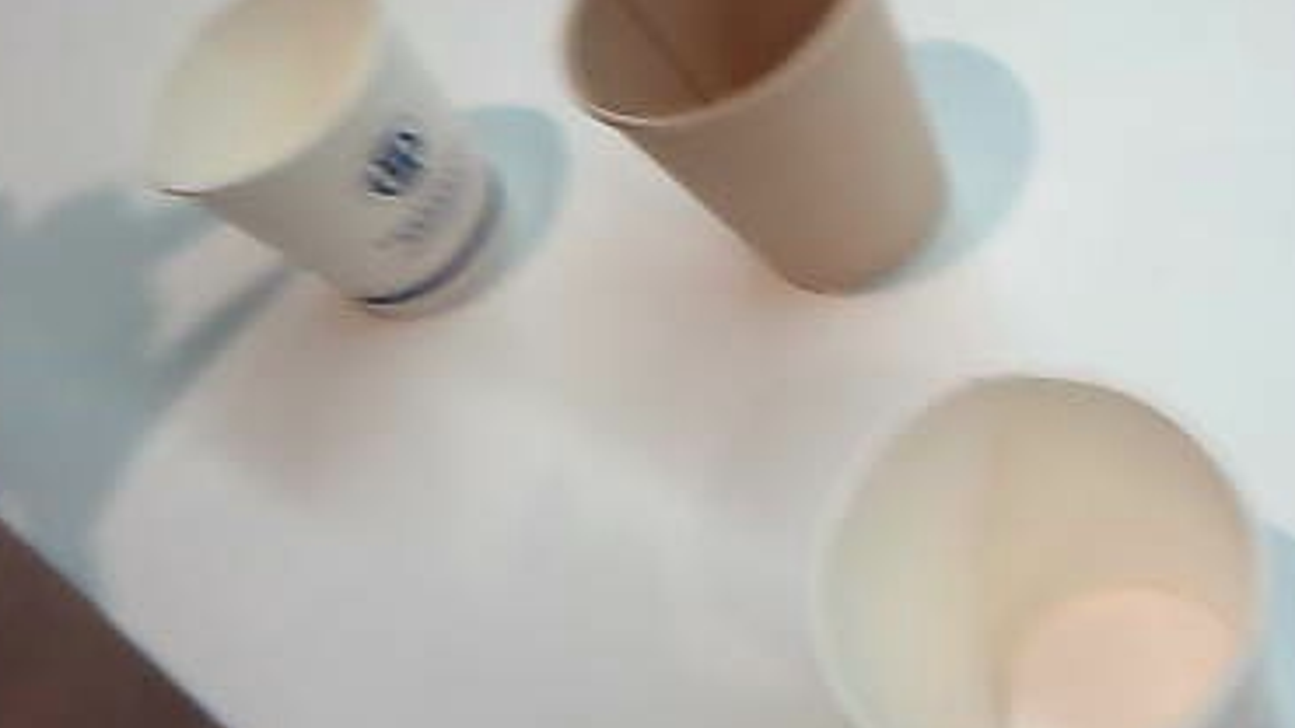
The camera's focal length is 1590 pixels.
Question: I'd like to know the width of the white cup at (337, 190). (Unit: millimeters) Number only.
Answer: 63

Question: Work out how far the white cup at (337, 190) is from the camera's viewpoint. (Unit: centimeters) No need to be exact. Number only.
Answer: 40

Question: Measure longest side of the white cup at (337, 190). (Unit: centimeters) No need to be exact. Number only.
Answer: 9

